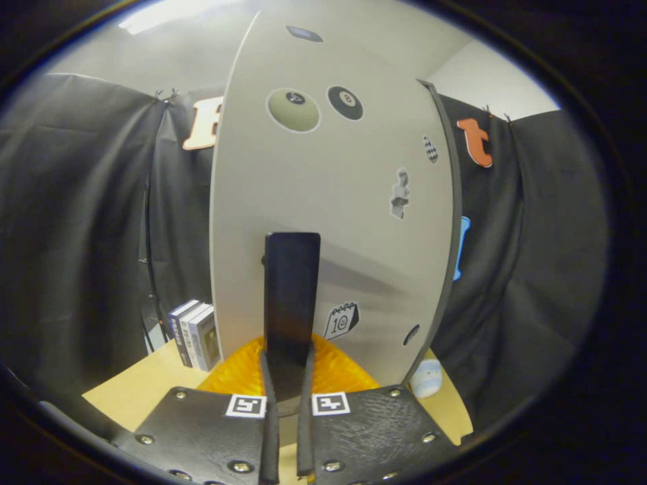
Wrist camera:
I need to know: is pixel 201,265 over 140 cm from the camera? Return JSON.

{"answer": false}

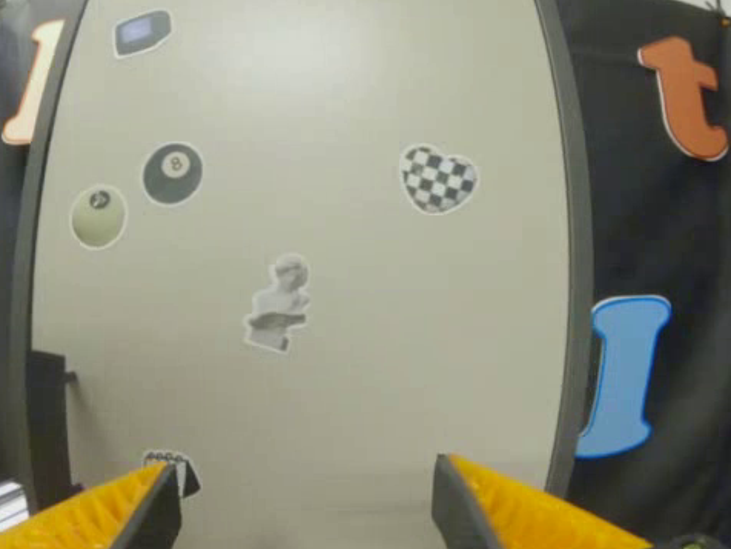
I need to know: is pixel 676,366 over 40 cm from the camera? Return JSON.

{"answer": true}

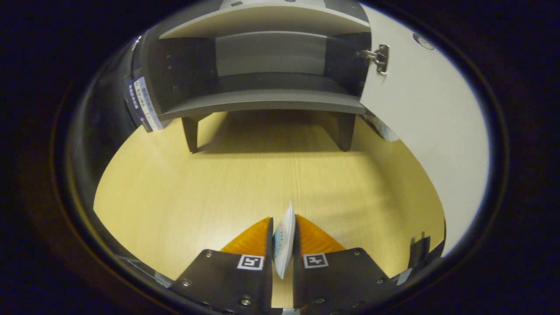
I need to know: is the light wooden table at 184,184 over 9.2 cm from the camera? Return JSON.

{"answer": true}

